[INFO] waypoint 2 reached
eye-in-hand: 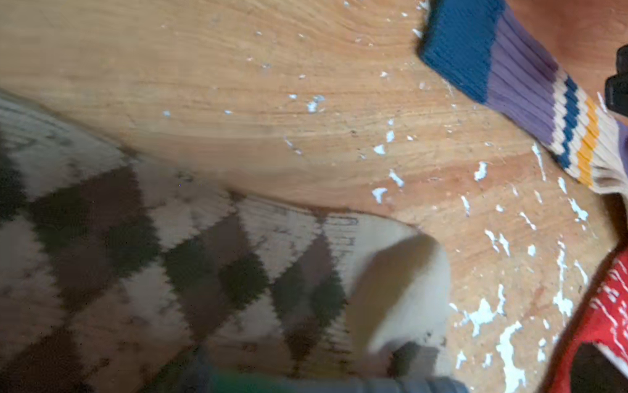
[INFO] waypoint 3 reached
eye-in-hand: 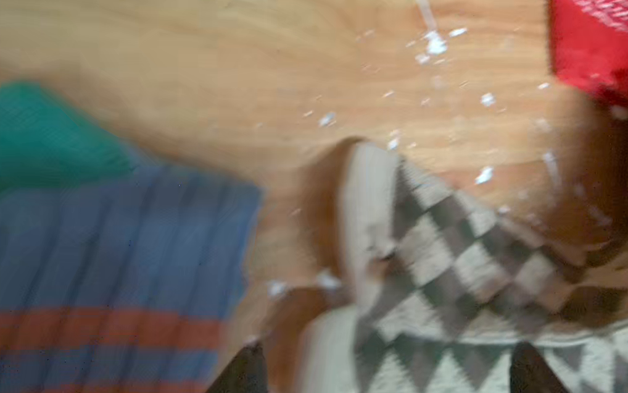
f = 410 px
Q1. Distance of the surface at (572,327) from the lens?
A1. 161mm

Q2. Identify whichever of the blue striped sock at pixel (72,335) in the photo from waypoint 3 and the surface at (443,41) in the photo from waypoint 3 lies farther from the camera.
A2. the surface at (443,41) in the photo from waypoint 3

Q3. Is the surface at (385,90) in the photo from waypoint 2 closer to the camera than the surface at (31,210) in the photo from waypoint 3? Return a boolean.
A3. false

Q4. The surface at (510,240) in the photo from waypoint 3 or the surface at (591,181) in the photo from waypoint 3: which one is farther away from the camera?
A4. the surface at (591,181) in the photo from waypoint 3

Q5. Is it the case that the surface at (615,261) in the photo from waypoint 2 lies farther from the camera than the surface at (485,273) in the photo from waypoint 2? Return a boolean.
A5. true

